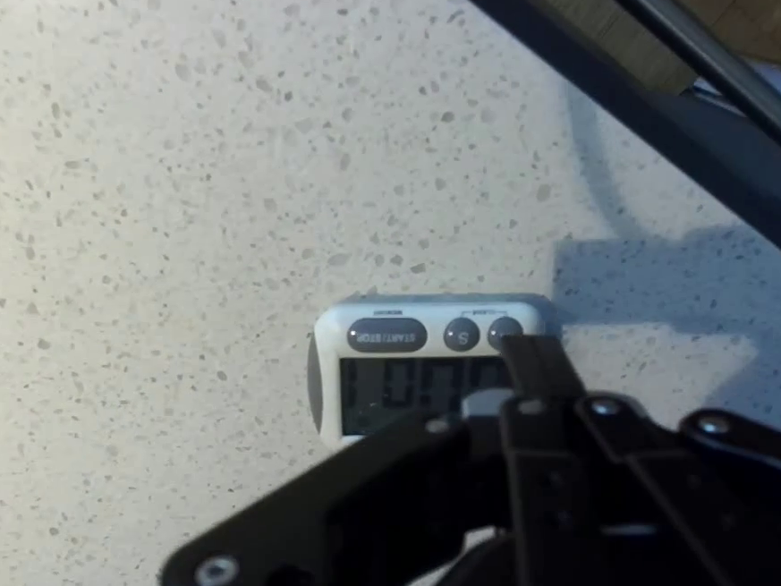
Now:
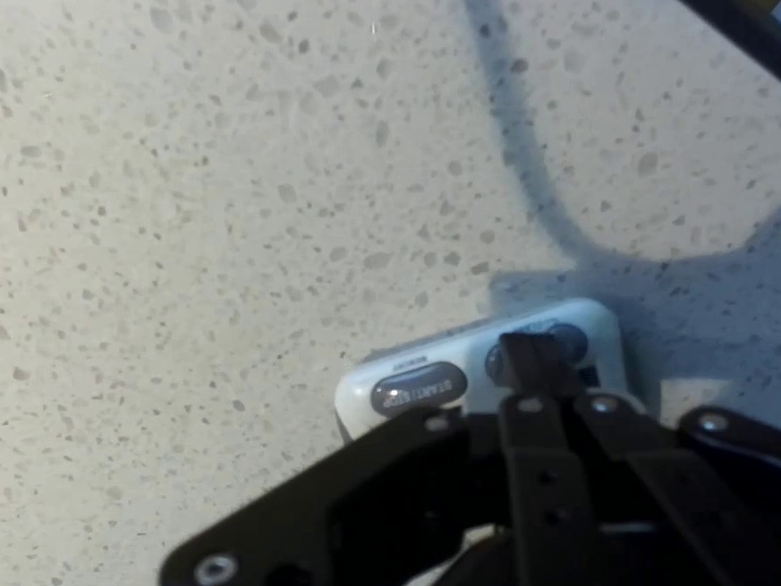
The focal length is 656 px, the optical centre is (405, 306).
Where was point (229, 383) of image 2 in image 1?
[215, 356]
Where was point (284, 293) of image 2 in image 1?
[264, 283]
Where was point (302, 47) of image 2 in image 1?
[287, 97]
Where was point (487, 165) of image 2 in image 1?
[424, 189]
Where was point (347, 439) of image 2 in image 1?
[310, 404]
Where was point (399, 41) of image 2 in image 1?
[359, 95]
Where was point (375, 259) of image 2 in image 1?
[337, 258]
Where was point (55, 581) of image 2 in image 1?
[53, 530]
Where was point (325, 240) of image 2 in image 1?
[298, 242]
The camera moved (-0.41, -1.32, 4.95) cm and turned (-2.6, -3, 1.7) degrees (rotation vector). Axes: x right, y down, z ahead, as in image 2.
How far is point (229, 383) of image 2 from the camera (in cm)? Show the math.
Same point in image 1: (215, 356)
Lens distortion: small
Corrected for the turn = (215, 356) rotated by (2.6, 3, -1.7) degrees = (253, 331)
Parallax in y = 331 − 383 = -52 px
Pixels from centre = 331 − 306 = 25 px
Depth = (focal length × move down − pixels from centre × move ahead) / parallax = (656 × (-1.32) − 25 × 4.95) / (-52) = (-865.92 − 123.75) / (-52) = -989.67 / (-52) = 19.0 cm
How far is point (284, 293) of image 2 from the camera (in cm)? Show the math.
Same point in image 1: (264, 283)
Lens distortion: small
Corrected for the turn = (264, 283) rotated by (2.6, 3, -1.7) degrees = (298, 257)
Parallax in y = 257 − 293 = -36 px
Pixels from centre = 257 − 306 = -49 px
Depth = (focal length × move down − pixels from centre × move ahead) / parallax = (656 × (-1.32) − (-49) × 4.95) / (-36) = (-865.92 − (-242.55)) / (-36) = -623.37 / (-36) = 17.3 cm
